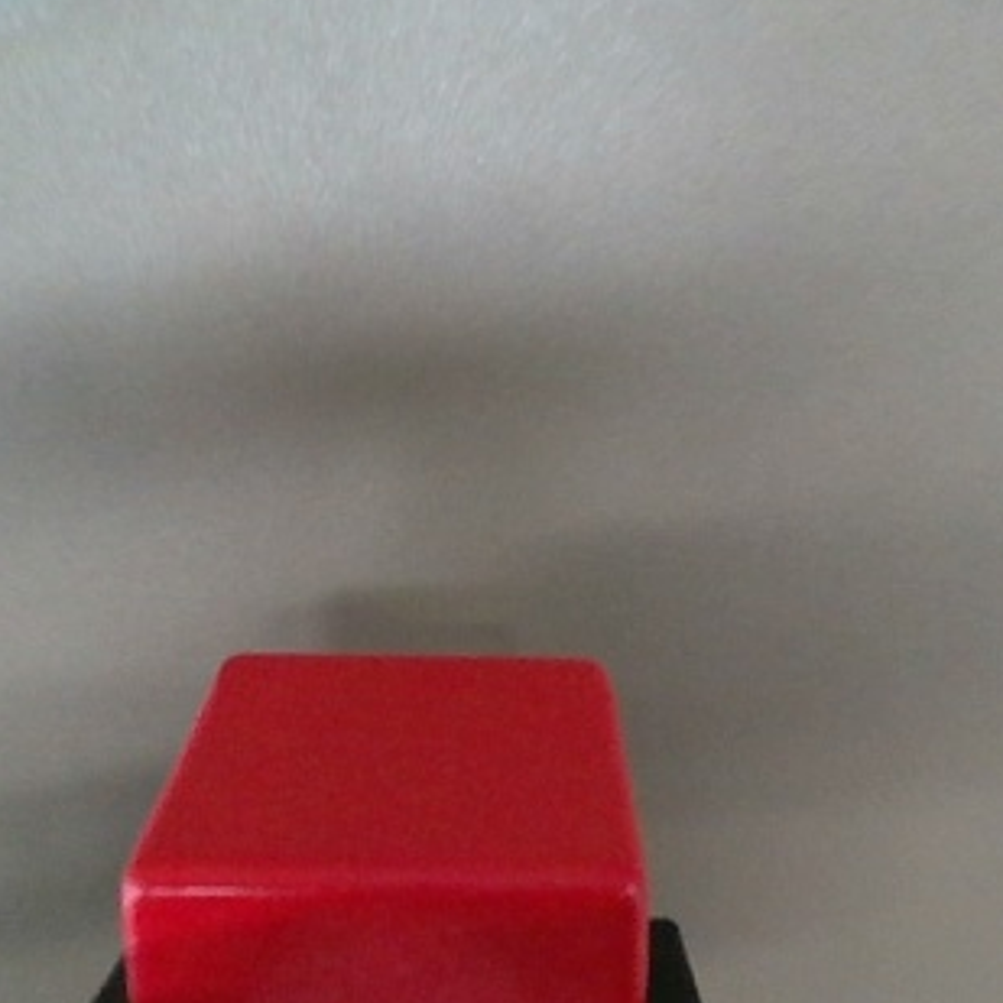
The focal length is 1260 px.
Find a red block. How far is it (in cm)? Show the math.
Location: (387, 907)
Opposite edges: (128, 962), (644, 962)
Size in the image = 644 − 128 = 516 px
Physical size ≈ 5.1 cm
Distance = focal length × physical size / size in the image = 1260 × 5.1 / 516 = 12.5 cm
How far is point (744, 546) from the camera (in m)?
0.206
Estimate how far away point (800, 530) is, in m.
0.207
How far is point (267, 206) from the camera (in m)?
0.186
